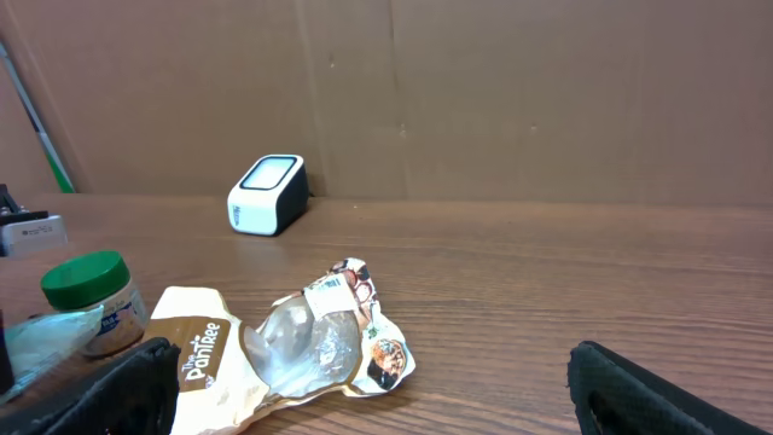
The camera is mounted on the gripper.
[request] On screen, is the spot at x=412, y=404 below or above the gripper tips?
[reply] In the 2D image, the spot at x=412, y=404 is below the gripper tips.
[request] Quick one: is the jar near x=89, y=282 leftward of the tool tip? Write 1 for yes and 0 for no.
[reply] 1
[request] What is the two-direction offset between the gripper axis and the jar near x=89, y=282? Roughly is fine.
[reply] Move the gripper 27 centimeters to the left and 13 centimeters down.
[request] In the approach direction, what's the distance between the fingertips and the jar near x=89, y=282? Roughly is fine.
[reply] 22 centimeters along the approach axis.
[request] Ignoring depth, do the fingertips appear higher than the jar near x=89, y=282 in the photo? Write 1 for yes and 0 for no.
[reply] 0.
